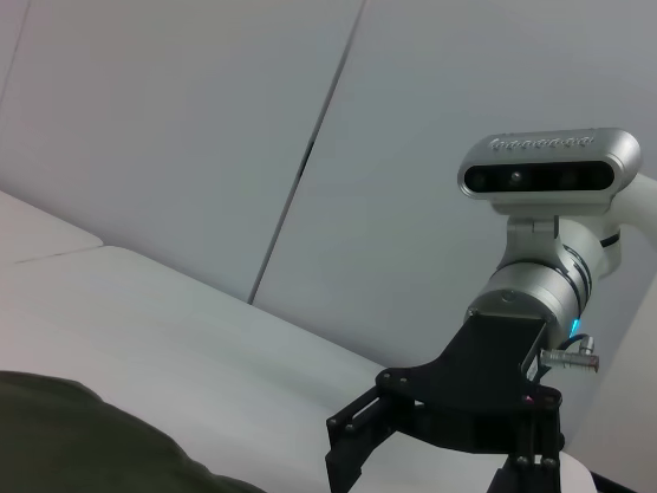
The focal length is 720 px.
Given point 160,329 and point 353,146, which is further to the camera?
point 353,146

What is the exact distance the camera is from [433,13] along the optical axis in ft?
2.541

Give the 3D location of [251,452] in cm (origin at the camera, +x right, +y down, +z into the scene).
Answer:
(-5.5, 14.7, 51.3)

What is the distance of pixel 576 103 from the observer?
29.81 inches

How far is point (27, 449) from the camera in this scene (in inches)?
15.33

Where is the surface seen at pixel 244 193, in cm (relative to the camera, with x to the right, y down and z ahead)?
(-9.9, -6.2, 84.1)

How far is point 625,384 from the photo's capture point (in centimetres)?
121.3

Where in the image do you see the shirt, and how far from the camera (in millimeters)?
(69, 467), 390 millimeters

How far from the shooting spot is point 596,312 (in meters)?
0.778

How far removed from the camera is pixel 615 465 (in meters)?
1.233

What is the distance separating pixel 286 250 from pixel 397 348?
0.171 m

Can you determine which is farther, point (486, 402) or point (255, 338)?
point (255, 338)

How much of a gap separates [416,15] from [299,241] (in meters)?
0.277

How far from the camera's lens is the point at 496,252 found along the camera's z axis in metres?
0.791

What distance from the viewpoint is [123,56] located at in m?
0.851

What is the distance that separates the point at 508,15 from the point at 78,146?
0.517 metres

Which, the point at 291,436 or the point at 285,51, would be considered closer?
the point at 291,436

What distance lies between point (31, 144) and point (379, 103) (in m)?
0.434
